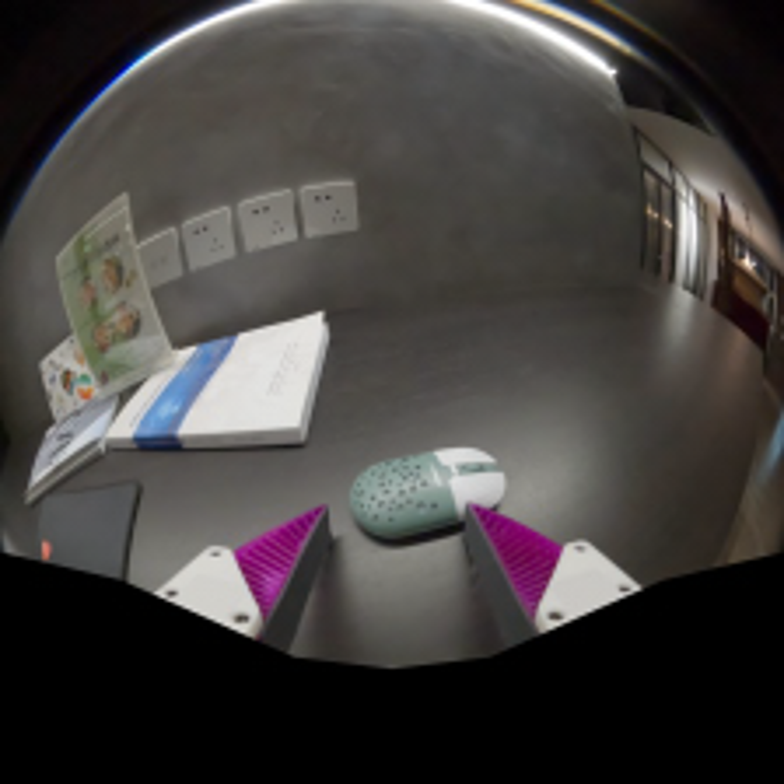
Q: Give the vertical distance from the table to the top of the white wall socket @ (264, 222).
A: 8.8 in.
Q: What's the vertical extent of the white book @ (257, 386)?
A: 1.4 in.
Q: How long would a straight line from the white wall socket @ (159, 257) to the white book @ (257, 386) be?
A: 12.9 in.
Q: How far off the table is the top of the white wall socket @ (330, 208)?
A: 9.0 in.
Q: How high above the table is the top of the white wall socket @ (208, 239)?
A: 8.9 in.
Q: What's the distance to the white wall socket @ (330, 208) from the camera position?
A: 16.5 in.
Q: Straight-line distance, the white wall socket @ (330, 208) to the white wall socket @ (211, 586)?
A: 19.7 in.
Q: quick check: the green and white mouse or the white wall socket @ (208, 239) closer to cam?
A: The green and white mouse.
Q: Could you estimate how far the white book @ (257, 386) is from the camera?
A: 12.3 in.
